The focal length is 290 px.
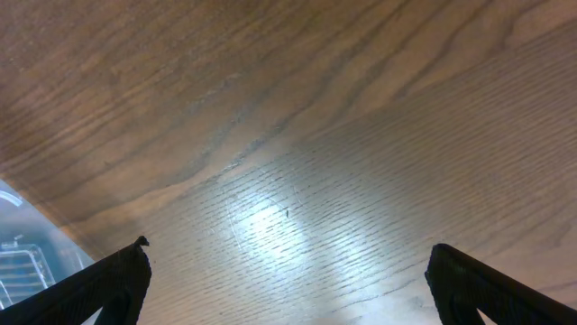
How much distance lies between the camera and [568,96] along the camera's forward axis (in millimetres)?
203

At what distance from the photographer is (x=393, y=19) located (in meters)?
0.19

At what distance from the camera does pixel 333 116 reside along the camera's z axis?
0.693 feet

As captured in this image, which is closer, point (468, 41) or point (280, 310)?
point (468, 41)

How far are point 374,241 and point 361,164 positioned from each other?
0.07 meters

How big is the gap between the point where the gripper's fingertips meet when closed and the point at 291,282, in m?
0.19

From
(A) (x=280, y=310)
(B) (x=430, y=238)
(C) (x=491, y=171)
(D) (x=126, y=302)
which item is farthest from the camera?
(A) (x=280, y=310)

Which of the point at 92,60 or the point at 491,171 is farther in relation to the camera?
the point at 491,171

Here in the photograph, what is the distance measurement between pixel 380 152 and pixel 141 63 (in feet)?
0.60

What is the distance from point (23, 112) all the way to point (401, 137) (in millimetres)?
279

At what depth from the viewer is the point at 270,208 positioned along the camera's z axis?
0.24 m

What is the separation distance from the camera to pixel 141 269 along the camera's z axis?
0.305 feet

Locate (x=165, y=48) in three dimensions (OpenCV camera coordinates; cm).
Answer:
(-8.1, -7.6, 19.6)

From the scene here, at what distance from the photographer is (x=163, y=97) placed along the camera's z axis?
0.21 m

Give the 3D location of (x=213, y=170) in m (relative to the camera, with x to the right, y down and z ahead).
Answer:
(-0.056, 0.007, 0.227)

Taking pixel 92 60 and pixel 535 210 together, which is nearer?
pixel 92 60

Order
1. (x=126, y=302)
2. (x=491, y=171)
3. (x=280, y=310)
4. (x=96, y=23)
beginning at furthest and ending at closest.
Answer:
(x=280, y=310)
(x=491, y=171)
(x=96, y=23)
(x=126, y=302)

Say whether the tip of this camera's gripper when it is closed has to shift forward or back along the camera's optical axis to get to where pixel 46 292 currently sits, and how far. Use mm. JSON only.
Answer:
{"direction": "back", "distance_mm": 30}

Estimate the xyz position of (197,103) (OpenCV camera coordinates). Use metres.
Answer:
(-0.063, -0.041, 0.209)

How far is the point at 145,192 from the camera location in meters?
0.24

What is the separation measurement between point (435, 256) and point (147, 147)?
205 mm

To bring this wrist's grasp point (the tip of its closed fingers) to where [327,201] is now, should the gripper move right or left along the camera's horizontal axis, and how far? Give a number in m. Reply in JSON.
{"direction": "right", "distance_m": 0.034}

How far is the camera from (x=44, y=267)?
262 mm

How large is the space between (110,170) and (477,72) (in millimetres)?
279

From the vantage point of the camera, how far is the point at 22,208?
24.2cm

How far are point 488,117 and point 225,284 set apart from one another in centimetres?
25.5

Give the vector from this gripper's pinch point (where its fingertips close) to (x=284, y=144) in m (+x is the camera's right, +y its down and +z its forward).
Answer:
(-0.001, -0.047, 0.125)
